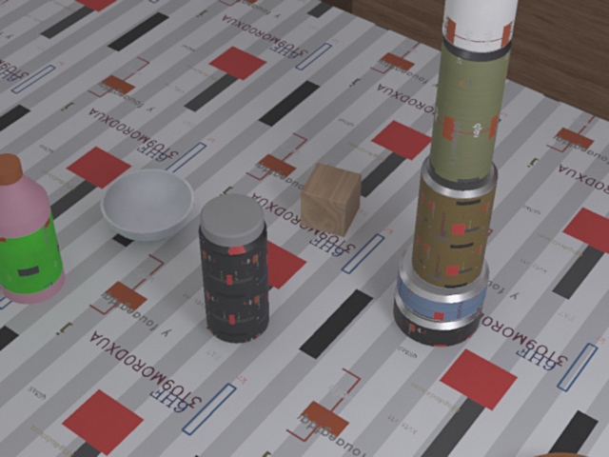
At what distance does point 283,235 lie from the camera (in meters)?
1.153

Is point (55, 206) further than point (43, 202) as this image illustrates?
Yes

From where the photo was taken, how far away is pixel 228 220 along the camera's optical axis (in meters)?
0.957

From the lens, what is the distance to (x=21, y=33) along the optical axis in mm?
1410

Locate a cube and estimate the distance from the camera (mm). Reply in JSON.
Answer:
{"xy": [330, 199], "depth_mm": 1121}

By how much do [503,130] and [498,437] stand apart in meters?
0.429

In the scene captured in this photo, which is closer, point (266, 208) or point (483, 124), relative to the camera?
point (483, 124)

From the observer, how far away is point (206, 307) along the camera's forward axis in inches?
40.80

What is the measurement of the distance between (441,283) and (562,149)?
1.114 feet

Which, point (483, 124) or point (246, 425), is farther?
point (246, 425)

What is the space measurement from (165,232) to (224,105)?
24.8cm

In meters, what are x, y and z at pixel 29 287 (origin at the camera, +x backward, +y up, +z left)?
(-1.066, -0.057, 0.267)

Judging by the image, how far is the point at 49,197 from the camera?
46.94 inches

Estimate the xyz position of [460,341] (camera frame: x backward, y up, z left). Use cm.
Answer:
(-104.2, -10.7, -14.8)

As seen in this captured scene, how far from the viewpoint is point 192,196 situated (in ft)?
3.761

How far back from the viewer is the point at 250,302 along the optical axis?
3.300ft

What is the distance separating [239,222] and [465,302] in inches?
8.77

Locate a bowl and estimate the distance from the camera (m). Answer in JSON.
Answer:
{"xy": [147, 204], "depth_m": 1.180}

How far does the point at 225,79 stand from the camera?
4.407 ft
